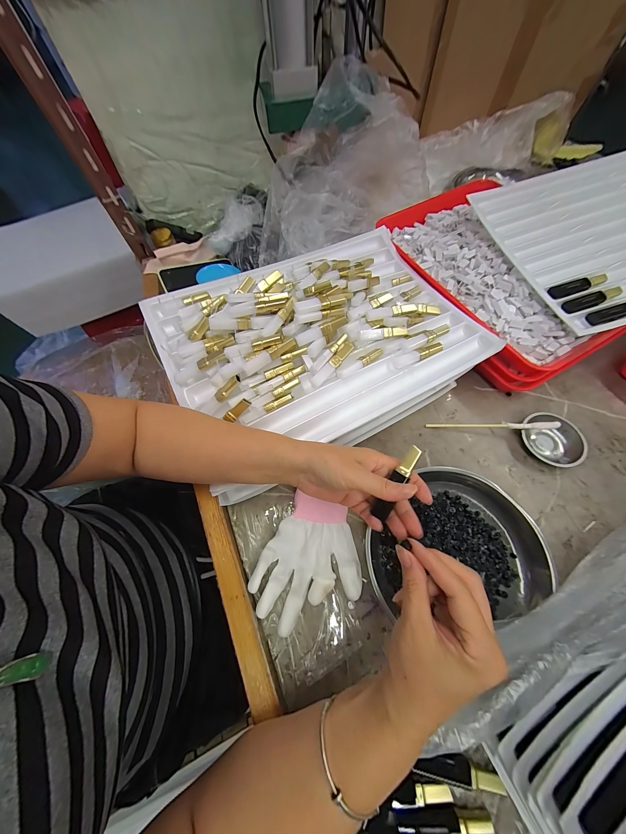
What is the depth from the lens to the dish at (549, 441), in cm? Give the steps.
Edge pixels: (522, 422), (587, 455)
True size across the line of sight ≈ 10.4 cm
Size in the image = √((587 - 522)² + (455 - 422)²) = 73 px
Focal length ≈ 260 px
Depth = focal length · true size / size in the image = 260 · 10.4 / 73 = 37.0 cm
